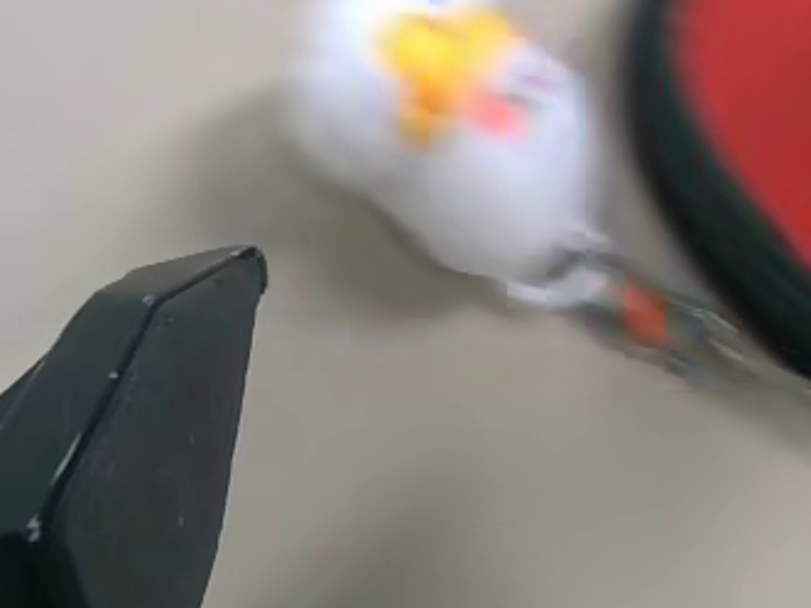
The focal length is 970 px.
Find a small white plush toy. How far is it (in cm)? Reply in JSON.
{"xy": [427, 106], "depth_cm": 16.9}
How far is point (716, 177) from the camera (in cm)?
19.4
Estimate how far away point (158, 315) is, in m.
0.076
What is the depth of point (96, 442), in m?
0.064
